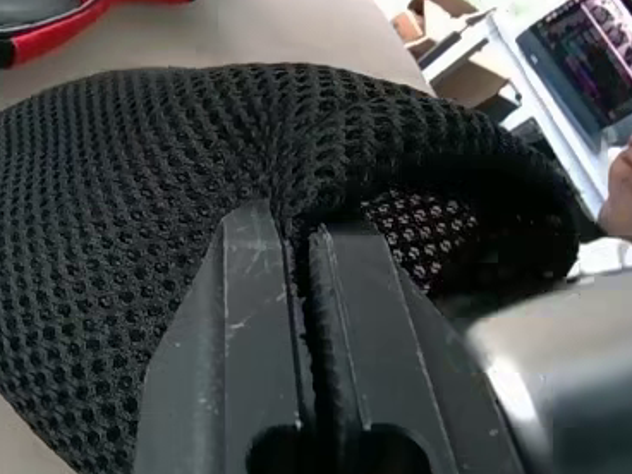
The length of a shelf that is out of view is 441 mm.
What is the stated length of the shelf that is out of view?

The stated length of the shelf is 441 mm.

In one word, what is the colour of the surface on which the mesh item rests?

Beige

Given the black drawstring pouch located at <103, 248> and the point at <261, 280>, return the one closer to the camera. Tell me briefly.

The point at <261, 280>.

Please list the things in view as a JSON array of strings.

["black mesh fabric item", "dark gripper jaws", "red and black object", "screen", "brown cardboard", "part of a hand", "blurred shiny grey object"]

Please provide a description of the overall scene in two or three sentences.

A dark gripper with two jaws is holding a fold of black mesh fabric above a pale surface. A red and black object is partly visible at the upper left, while a screen, some brown cardboard and part of a person's hand appear towards the right. A blurred, shiny grey object occupies the lower right.

